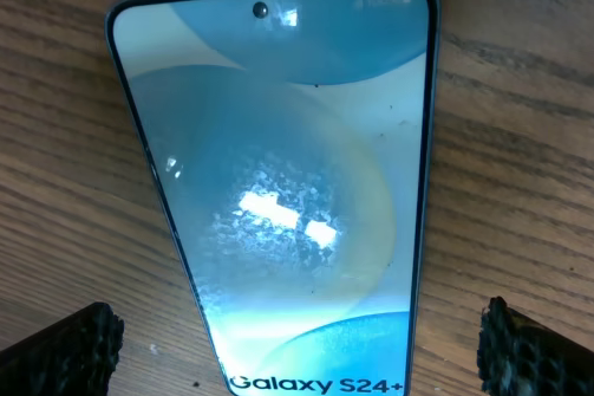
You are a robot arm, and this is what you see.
What 3D move, in the hand's own frame, puts the fingertips on the phone at 276,70?
0.005 metres left, 0.057 metres up, 0.022 metres forward
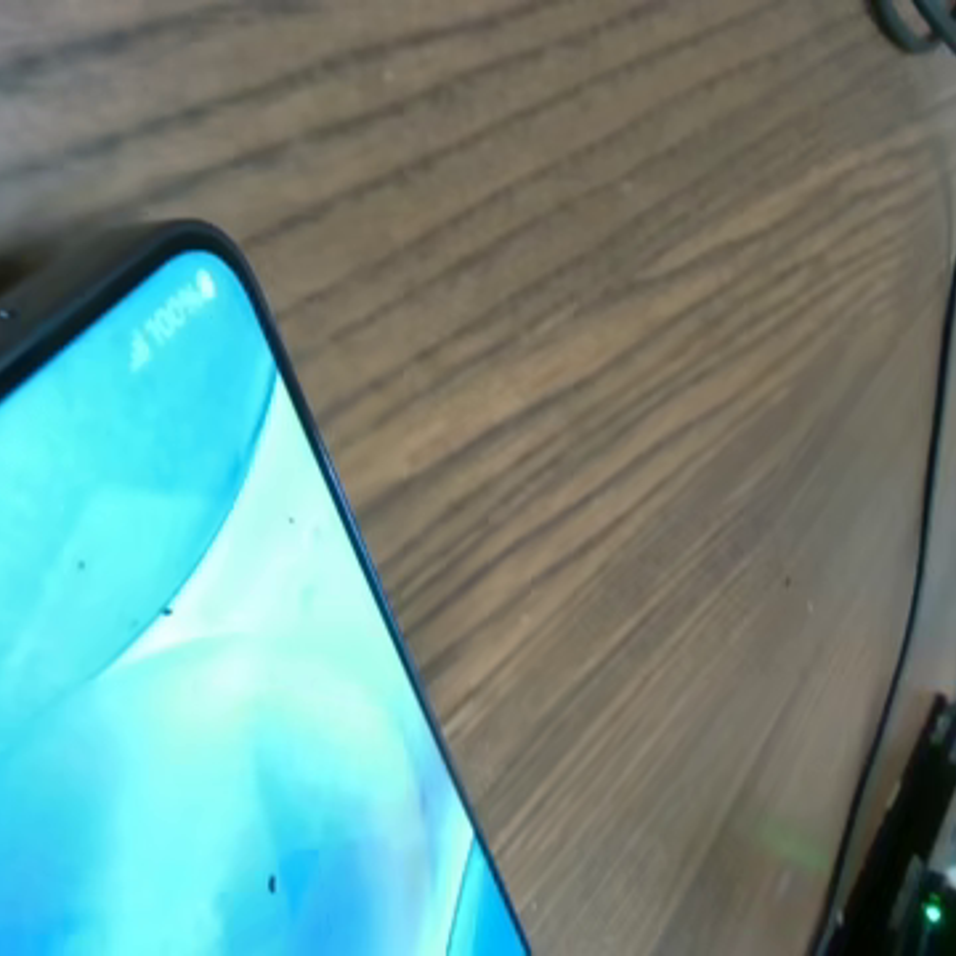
What 3D move, in the hand's own frame, puts the fingertips on the phone at 86,744?
0.040 metres left, 0.020 metres up, 0.016 metres back
